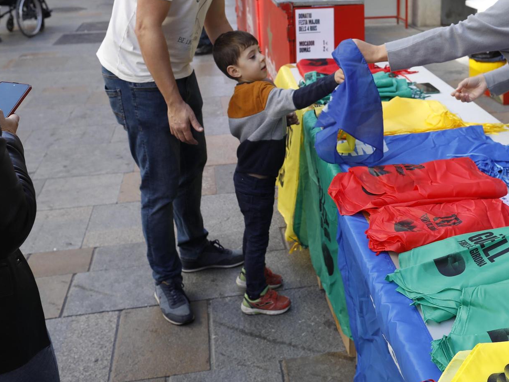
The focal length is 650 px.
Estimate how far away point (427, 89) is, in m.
3.816
